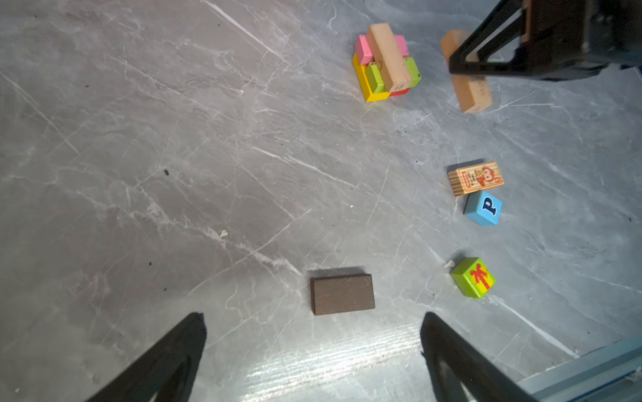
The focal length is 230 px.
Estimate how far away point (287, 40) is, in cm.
29.0
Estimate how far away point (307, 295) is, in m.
0.223
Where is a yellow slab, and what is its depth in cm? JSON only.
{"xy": [371, 96], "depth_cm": 27.9}
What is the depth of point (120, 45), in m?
0.252
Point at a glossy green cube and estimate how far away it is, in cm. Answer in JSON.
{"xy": [473, 278], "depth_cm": 23.4}
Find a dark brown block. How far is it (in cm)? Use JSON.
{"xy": [342, 293], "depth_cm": 21.5}
